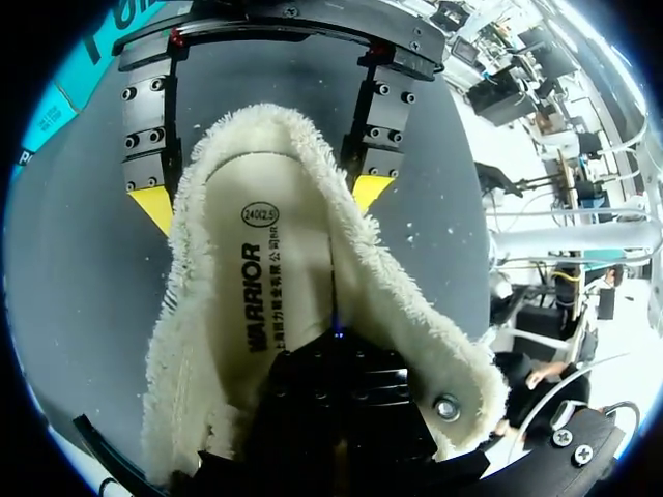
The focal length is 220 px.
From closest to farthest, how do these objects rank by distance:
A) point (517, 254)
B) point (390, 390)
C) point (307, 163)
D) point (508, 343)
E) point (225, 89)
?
point (390, 390) < point (307, 163) < point (225, 89) < point (517, 254) < point (508, 343)

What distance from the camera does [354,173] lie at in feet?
0.306

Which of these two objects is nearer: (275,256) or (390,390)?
(390,390)

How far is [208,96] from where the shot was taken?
99 mm

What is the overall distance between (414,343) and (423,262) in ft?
0.316

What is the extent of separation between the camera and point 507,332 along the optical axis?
1253mm

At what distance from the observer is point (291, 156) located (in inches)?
3.69

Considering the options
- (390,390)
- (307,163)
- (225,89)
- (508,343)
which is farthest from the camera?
(508,343)

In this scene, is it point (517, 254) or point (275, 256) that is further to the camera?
point (517, 254)

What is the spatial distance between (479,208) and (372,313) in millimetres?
184

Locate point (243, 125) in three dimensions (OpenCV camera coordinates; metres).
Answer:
(-0.038, -0.052, 0.071)

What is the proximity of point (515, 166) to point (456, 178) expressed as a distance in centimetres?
245.9

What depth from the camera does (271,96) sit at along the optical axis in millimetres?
116

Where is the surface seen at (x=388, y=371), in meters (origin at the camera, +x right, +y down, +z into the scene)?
(0.019, 0.042, 0.070)

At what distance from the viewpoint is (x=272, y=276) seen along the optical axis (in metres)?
0.094

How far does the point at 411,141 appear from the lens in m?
0.158

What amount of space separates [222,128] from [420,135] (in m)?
0.162

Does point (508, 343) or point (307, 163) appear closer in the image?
point (307, 163)

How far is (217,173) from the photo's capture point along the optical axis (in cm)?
8.1

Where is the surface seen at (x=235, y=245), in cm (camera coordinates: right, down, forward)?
(-4.4, -0.4, 8.7)

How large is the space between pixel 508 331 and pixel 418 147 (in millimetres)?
1816

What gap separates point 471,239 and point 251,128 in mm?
201

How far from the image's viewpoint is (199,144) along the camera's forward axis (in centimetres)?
6.2
